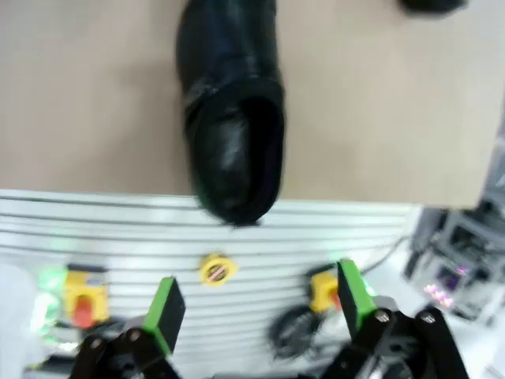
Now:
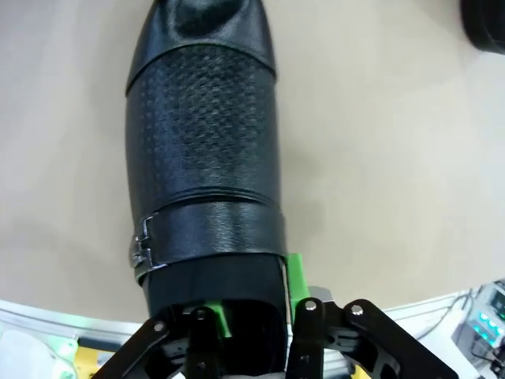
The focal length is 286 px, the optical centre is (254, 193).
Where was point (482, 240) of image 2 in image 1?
[412, 162]
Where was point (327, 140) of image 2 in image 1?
[291, 63]
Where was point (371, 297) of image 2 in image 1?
[325, 188]
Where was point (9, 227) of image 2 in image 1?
[53, 114]
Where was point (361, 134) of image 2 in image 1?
[314, 62]
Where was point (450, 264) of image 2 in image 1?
[386, 174]
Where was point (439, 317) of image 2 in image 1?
[386, 254]
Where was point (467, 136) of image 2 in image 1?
[391, 76]
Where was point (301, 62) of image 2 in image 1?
[277, 15]
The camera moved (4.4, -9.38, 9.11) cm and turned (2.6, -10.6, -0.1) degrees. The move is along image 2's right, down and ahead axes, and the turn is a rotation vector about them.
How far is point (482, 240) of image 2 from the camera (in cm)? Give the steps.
Same point in image 1: (412, 162)
Lens distortion: too large to triangulate
Estimated depth ≈ 28.1 cm
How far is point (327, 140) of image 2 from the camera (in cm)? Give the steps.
Same point in image 1: (291, 63)
Lens distortion: too large to triangulate
Estimated depth ≈ 19.8 cm
